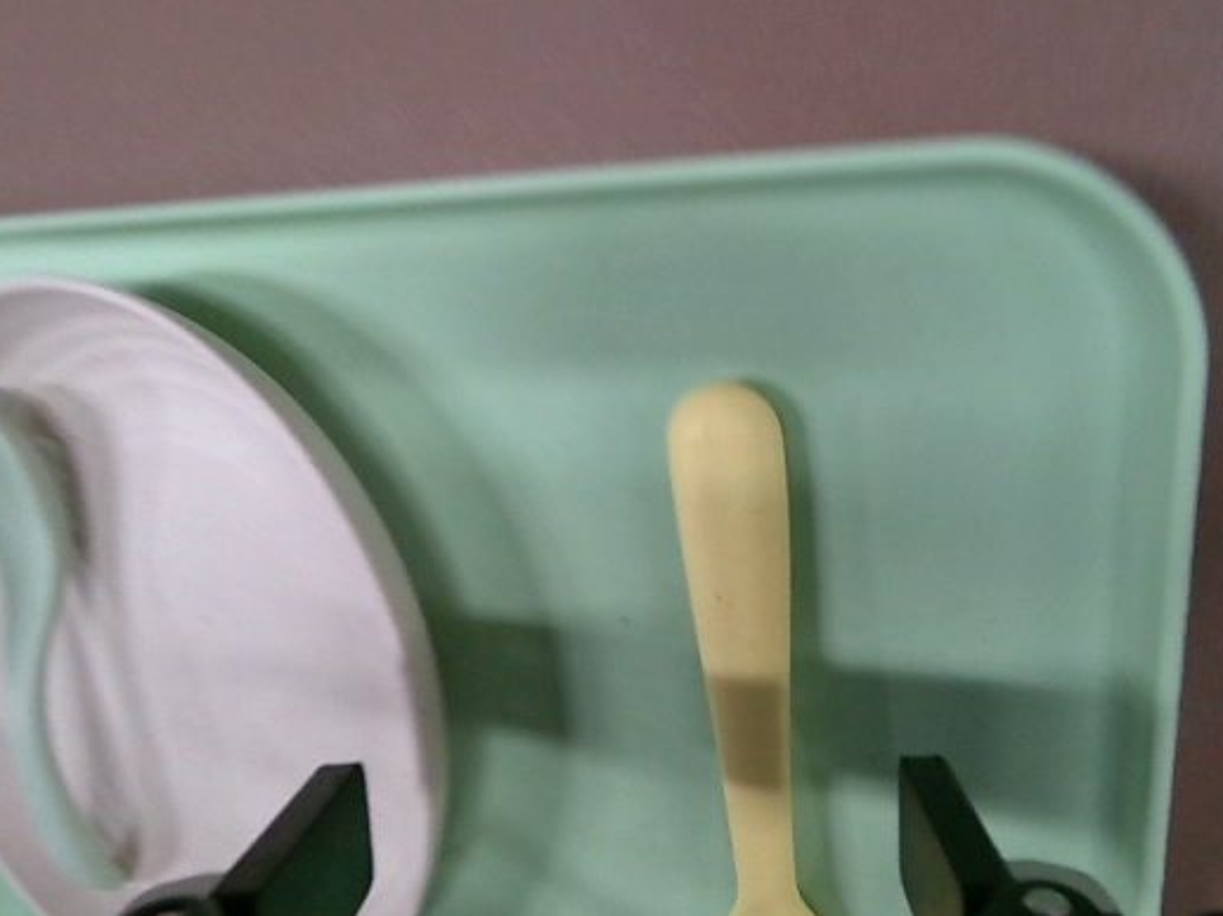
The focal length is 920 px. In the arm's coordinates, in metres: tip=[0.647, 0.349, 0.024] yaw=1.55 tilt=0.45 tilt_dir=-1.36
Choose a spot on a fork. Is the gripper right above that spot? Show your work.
Fork: pixel (739, 659)
Spot straight below the gripper: (699, 711)
Error right in the picture ≈ 0.011 m
Error up in the picture ≈ 0.016 m
Picture right, in the arm's axes = (cos(yaw), sin(yaw)) = (cos(1.55), sin(1.55)) = (0.021, 1.000)
Picture up, in the arm's axes = (-sin(yaw), cos(yaw)) = (-1.000, 0.021)
Move = error right × picture right + error up × picture up = 0.011 × (0.021, 1.000) + 0.016 × (-1.000, 0.021) = (-0.016, 0.011) m
Target = tip + move = (0.647, 0.349) + (-0.016, 0.011) = (0.631, 0.360) m
Distance to move = √((-0.016)² + 0.011²) = 0.019 m
Lined up (within 0.02 m)? 0.019 < 0.02, so yes
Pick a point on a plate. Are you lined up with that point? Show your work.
Plate: pixel (192, 585)
Spot straight below the gripper: (699, 711)
Error right in the picture ≈ -0.145 m
Error up in the picture ≈ 0.008 m
Picture right, in the arm's axes = (cos(yaw), sin(yaw)) = (cos(1.55), sin(1.55)) = (0.021, 1.000)
Picture up, in the arm's axes = (-sin(yaw), cos(yaw)) = (-1.000, 0.021)
Move = error right × picture right + error up × picture up = -0.145 × (0.021, 1.000) + 0.008 × (-1.000, 0.021) = (-0.011, -0.145) m
Target = tip + move = (0.647, 0.349) + (-0.011, -0.145) = (0.636, 0.204) m
Distance to move = √((-0.011)² + (-0.145)²) = 0.145 m
Lined up (within 0.02 m)? 0.145 ≥ 0.02, so no
